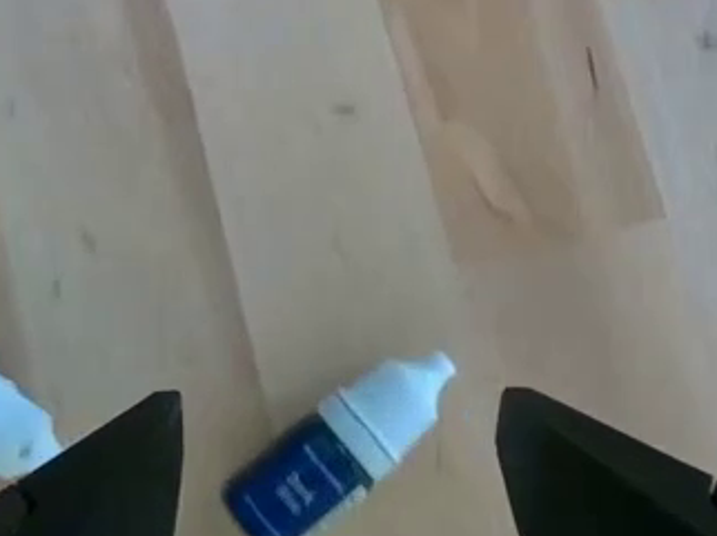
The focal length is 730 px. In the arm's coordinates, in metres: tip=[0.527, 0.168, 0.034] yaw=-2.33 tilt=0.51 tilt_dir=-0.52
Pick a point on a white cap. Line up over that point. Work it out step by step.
White cap: pixel (377, 412)
Spot straight below the gripper: (360, 427)
Offset right in the picture ≈ 0.003 m
Offset up in the picture ≈ 0.003 m
Picture right, in the arm's axes = (cos(yaw), sin(yaw)) = (cos(-2.33), sin(-2.33)) = (-0.688, -0.725)
Picture up, in the arm's axes = (-sin(yaw), cos(yaw)) = (0.725, -0.688)
Move = offset right × picture right + offset up × picture up = 0.003 × (-0.688, -0.725) + 0.003 × (0.725, -0.688) = (0.000, -0.004) m
Goal = tip + move = (0.527, 0.168) + (0.000, -0.004) = (0.527, 0.164) m
Length of the move = √(0.000² + (-0.004)²) = 0.004 m
Lined up already (within 0.02 m)? 0.004 < 0.02, so yes
